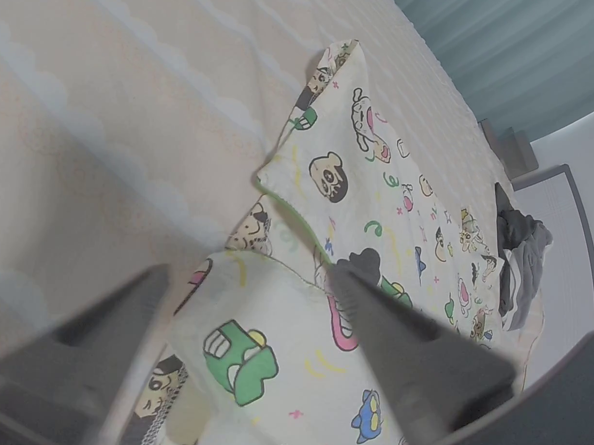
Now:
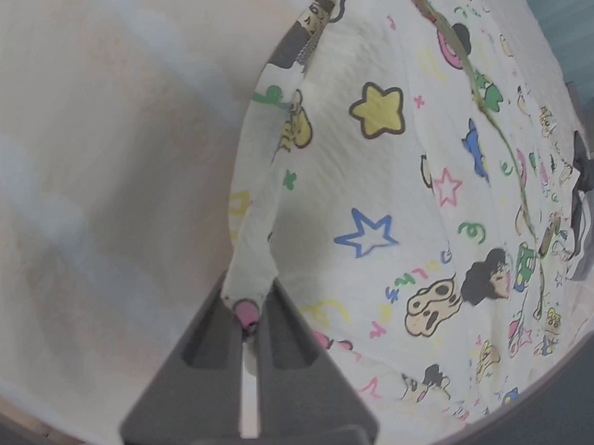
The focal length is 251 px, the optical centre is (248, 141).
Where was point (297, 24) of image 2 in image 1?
[138, 416]
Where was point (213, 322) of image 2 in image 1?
on the gripper
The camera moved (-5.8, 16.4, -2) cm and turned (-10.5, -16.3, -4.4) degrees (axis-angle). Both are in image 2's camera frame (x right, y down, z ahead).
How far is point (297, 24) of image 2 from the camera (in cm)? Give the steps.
Match in image 1: (138, 416)
Lens distortion: too large to triangulate
Depth by eye ≈ 12.1 cm
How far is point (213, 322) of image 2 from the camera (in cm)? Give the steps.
Match in image 1: it moves with the camera, so can't triangulate
Depth by eye ≈ 6.0 cm
